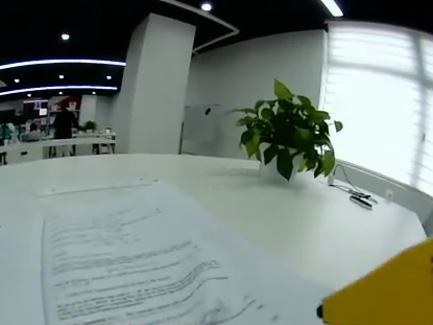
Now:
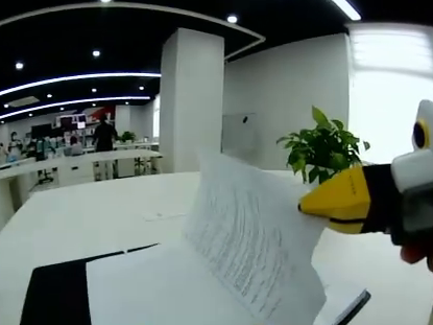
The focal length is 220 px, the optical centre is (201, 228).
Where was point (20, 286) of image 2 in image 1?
out of view
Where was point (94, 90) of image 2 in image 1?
[61, 77]
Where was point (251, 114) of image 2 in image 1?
[215, 106]
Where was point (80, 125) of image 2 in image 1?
[42, 112]
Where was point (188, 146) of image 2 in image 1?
[144, 136]
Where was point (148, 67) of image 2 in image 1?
[117, 55]
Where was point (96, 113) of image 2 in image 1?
[62, 101]
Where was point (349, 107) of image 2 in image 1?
[320, 100]
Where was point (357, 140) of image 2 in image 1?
[326, 116]
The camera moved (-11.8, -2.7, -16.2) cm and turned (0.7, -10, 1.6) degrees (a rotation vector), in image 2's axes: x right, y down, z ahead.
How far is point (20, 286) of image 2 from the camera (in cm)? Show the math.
Match in image 1: out of view, so can't triangulate
Depth by eye ≈ 26.4 cm
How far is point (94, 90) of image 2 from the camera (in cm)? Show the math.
Match in image 1: (61, 77)
Lens distortion: too large to triangulate
Depth by eye ≈ 504.6 cm
